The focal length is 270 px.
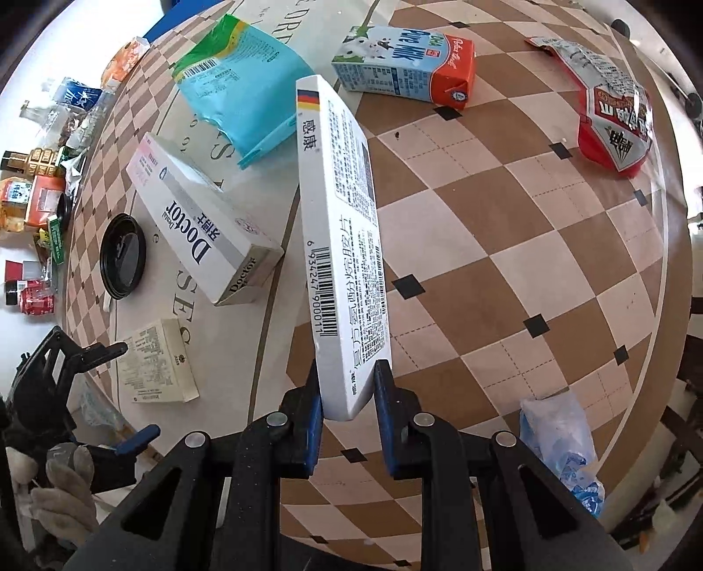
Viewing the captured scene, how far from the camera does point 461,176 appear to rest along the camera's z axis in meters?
0.142

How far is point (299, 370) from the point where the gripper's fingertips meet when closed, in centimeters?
5.8

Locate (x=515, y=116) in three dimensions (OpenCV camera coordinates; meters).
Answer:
(0.114, -0.125, 0.128)

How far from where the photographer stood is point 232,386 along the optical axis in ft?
0.627

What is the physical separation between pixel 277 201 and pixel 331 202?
0.105 m

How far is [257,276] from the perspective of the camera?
6.55 inches

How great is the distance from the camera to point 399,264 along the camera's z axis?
0.509 feet

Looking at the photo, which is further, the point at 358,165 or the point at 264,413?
the point at 264,413

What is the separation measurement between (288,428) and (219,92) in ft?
0.747

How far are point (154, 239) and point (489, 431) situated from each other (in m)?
0.327

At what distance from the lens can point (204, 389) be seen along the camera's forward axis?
0.200 metres

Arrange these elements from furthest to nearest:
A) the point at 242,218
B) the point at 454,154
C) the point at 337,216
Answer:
1. the point at 242,218
2. the point at 454,154
3. the point at 337,216

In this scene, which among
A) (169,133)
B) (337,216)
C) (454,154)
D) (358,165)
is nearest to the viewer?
(337,216)

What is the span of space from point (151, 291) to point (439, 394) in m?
0.266

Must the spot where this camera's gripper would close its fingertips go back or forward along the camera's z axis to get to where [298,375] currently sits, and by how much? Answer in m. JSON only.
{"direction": "forward", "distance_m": 0.046}

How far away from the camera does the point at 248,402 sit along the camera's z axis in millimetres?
187

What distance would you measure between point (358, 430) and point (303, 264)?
11.6 centimetres

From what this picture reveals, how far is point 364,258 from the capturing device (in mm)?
115

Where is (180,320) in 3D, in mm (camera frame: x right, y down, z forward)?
(-149, 20, 205)

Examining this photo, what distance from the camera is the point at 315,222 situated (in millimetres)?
84

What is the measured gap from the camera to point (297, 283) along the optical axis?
0.566ft

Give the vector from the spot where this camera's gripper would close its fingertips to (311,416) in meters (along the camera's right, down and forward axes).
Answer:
(-0.013, 0.000, -0.051)

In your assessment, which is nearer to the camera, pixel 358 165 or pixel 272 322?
pixel 358 165

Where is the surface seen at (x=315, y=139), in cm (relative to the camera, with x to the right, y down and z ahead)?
(-1.2, -5.4, 8.1)

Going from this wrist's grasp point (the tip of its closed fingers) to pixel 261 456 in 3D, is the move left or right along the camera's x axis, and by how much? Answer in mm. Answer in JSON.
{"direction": "left", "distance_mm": 23}

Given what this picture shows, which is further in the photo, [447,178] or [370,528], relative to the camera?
[370,528]

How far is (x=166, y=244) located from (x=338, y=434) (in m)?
0.221
